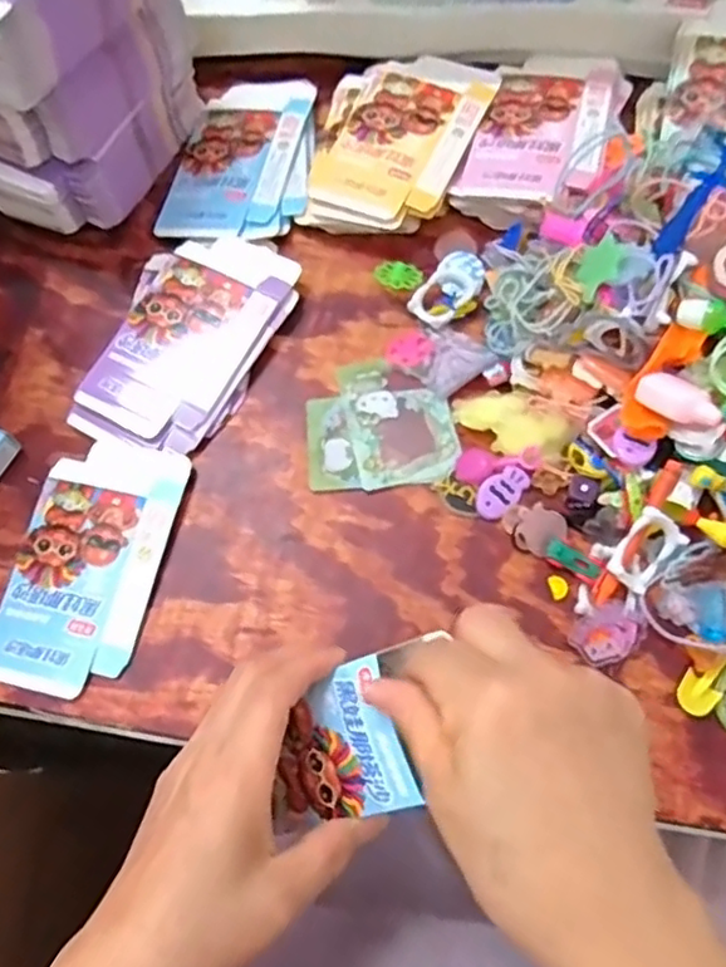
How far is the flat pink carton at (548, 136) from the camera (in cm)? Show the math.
Edges: (449, 194), (616, 63)
Real span ≈ 14.3 cm
Apparent span = √((616 − 449)² + (194 − 63)²) = 212 px
Focal length ≈ 740 px
Depth = focal length × real span ÷ apparent span = 740 × 14.3 ÷ 212 = 49.9 cm
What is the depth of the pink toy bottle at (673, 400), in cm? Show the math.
Edges: (640, 379), (719, 423)
Real span ≈ 4.9 cm
Apparent span = √((719 − 640)² + (423 − 379)²) = 90 px
Depth = focal length × real span ÷ apparent span = 740 × 4.9 ÷ 90 = 40.3 cm
